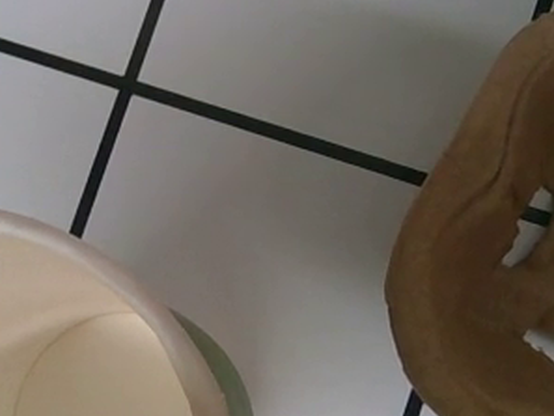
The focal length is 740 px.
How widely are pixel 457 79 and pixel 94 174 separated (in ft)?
0.332

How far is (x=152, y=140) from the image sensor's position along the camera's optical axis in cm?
20.1

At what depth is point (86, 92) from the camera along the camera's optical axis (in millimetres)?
202

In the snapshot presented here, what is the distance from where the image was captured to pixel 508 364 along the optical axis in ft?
0.560

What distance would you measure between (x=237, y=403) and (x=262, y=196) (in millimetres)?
55

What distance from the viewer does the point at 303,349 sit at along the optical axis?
0.195 m

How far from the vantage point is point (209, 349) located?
0.195m

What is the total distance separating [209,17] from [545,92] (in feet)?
0.296

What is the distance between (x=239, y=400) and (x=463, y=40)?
0.368ft

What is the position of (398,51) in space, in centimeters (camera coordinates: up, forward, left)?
(4.2, 20.0, -3.2)

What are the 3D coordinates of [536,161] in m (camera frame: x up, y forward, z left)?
(0.011, 0.180, -0.061)

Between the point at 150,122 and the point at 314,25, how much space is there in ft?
0.170

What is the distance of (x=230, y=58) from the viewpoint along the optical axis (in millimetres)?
202

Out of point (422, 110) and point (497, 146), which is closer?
point (497, 146)

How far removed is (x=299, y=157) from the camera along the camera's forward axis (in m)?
0.199

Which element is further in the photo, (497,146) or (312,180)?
(312,180)

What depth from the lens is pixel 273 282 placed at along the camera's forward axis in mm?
197

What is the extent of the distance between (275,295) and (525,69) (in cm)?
8.3

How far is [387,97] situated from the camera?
0.200 m

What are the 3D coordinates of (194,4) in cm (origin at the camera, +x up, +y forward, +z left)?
(5.6, 20.3, 2.3)
